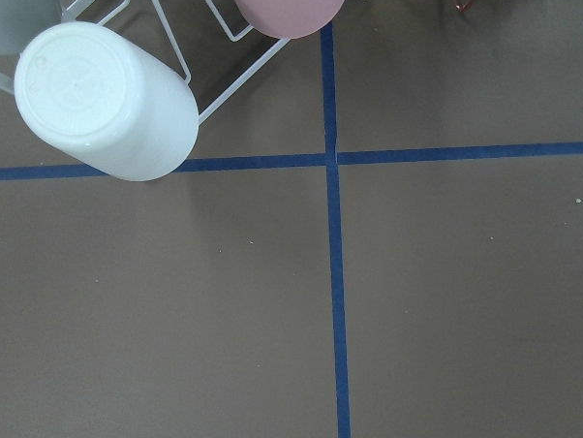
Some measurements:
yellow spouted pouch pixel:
No yellow spouted pouch visible
